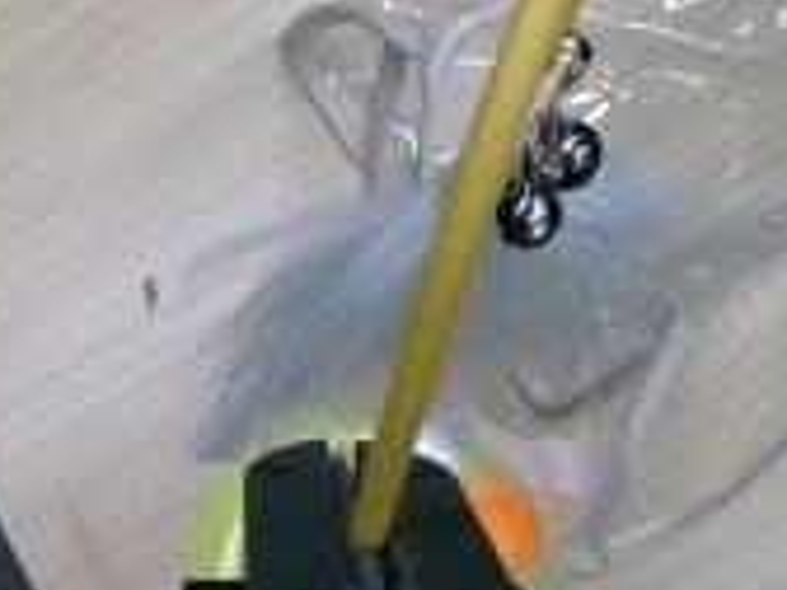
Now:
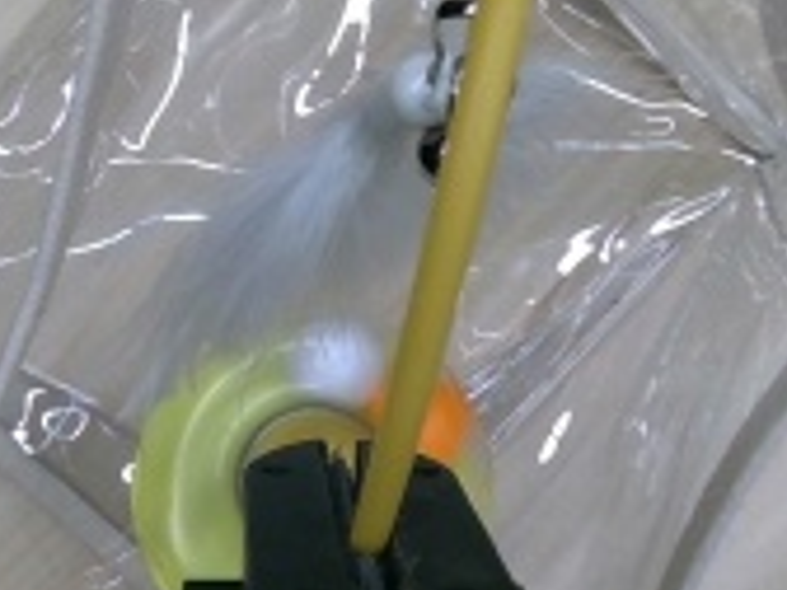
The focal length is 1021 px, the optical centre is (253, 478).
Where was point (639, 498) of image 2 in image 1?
out of view
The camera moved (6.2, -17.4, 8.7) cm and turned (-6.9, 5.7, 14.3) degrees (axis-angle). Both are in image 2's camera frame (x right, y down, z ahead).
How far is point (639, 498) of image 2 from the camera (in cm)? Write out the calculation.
In image 1: out of view, so can't triangulate
Depth by eye ≈ 33.8 cm
